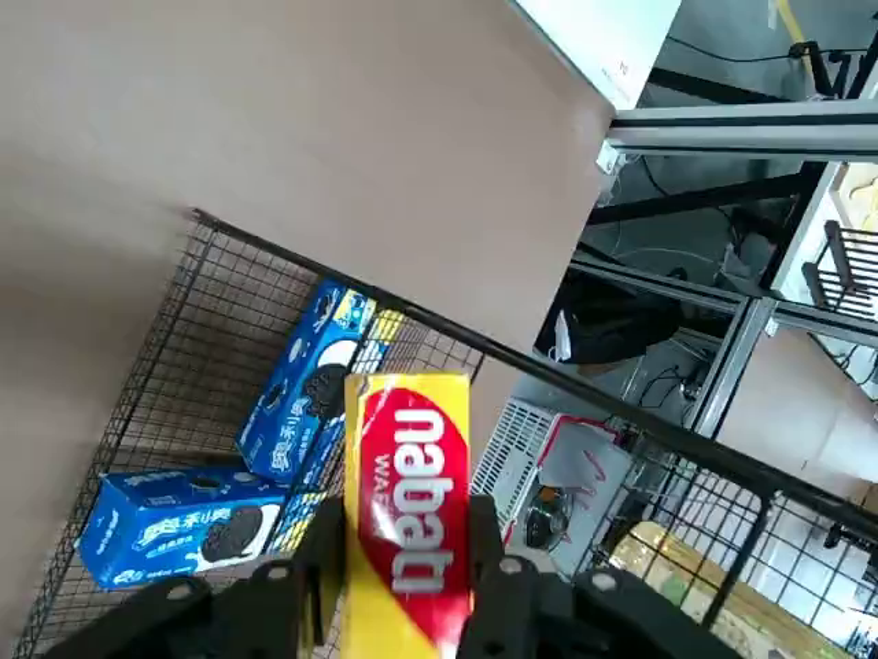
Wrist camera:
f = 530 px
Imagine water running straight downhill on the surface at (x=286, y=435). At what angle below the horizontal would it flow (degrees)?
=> 10
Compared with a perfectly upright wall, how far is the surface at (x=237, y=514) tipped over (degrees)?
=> 74
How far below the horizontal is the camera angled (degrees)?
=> 50
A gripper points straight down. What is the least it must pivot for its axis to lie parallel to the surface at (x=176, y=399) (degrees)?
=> 87
